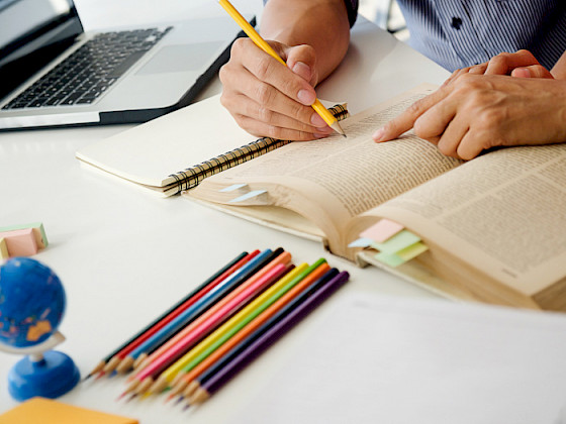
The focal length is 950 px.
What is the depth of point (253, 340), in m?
0.64
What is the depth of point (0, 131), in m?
1.11
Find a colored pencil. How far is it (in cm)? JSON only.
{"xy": [237, 323], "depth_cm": 65.0}
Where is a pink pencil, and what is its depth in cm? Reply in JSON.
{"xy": [209, 321], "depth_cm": 65.0}
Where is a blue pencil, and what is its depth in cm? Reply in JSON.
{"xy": [197, 308], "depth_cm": 67.0}
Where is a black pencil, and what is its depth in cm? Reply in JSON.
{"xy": [165, 314], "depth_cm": 67.2}
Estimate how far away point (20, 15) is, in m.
1.25
